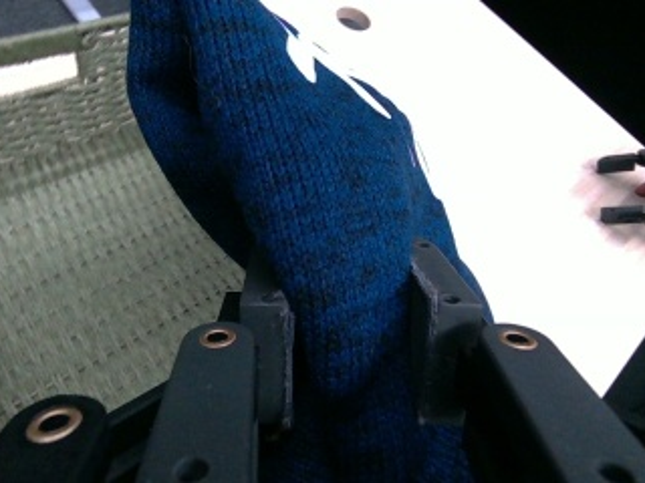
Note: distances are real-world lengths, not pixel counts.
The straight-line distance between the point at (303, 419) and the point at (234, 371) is 3.2 cm.
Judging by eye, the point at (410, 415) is 8.8 cm from the camera.
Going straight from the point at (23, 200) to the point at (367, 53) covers 43.2 cm.
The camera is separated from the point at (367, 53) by 56.9 cm.
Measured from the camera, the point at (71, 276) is 33.0 cm away.
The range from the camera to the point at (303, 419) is 8.8 cm.
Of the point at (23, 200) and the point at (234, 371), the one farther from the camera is the point at (23, 200).
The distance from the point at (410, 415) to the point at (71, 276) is 32.3 cm.
